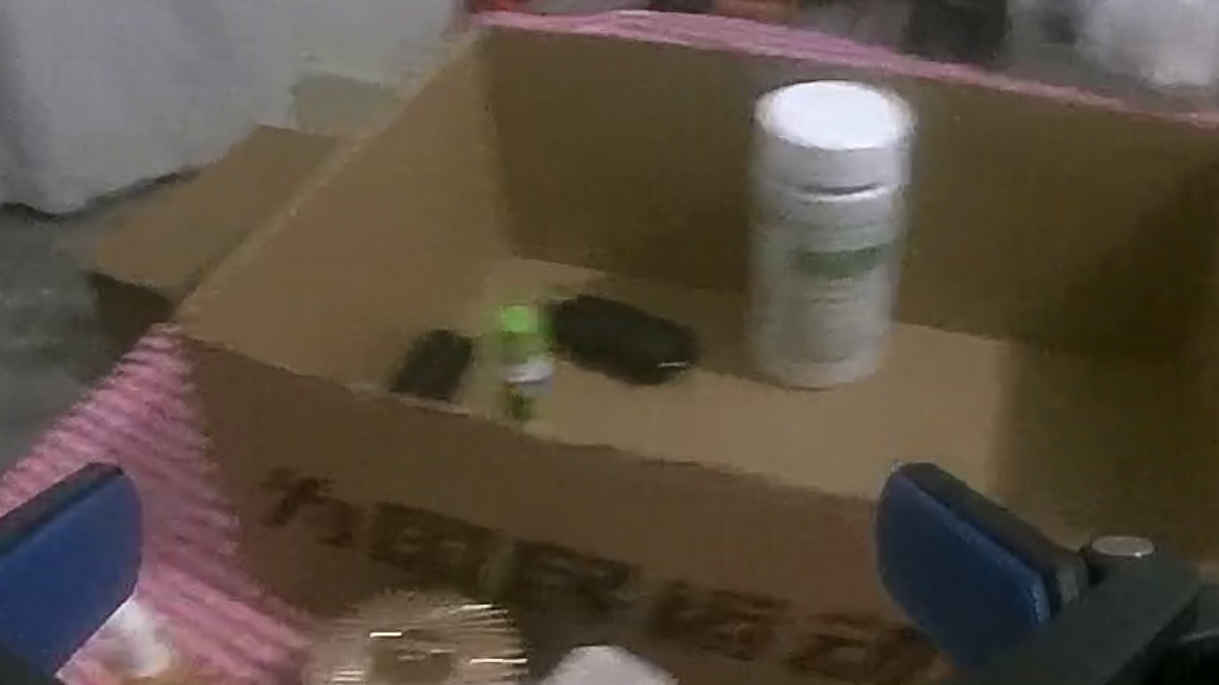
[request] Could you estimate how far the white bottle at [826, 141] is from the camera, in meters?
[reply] Close to 0.373 meters.
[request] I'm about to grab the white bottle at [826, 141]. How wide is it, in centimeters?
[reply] Probably around 5.4 centimeters.
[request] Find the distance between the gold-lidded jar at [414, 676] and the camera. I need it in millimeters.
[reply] 282 millimeters, roughly.
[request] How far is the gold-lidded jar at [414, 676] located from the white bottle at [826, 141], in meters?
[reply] It's about 0.211 meters.
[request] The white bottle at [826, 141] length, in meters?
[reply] It measures roughly 0.111 meters.
